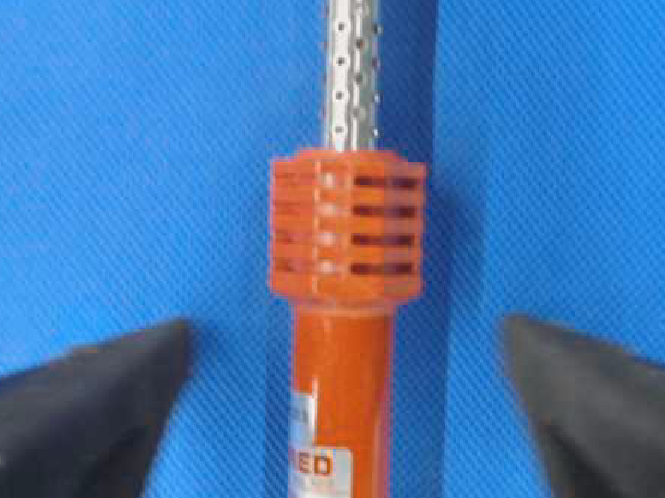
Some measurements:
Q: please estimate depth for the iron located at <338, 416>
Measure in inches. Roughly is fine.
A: 6in
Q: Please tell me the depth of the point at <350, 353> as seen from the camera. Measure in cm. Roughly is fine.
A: 15cm
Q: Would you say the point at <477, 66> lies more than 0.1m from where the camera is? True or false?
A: true
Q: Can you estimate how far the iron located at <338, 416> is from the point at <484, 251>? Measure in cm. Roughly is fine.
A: 4cm
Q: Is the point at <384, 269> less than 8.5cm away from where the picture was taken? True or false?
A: false
